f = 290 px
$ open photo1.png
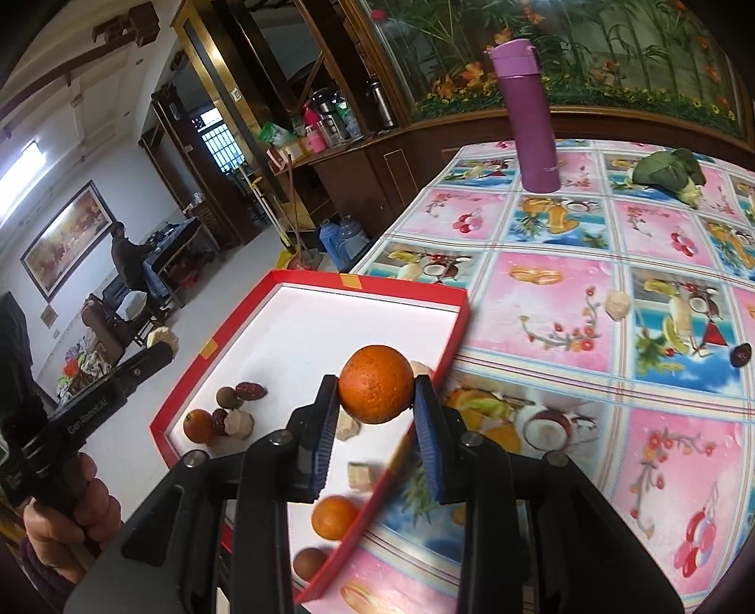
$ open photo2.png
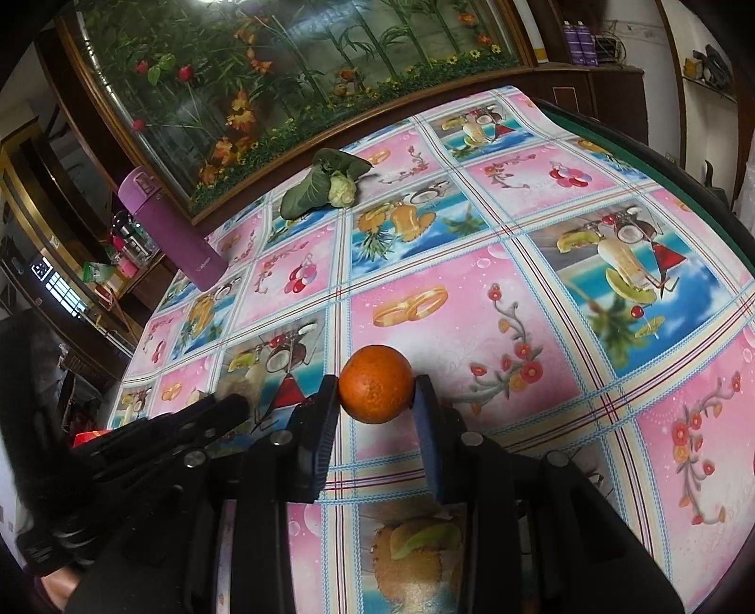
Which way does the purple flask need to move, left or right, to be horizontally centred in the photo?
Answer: Right
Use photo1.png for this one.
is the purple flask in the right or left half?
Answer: Right
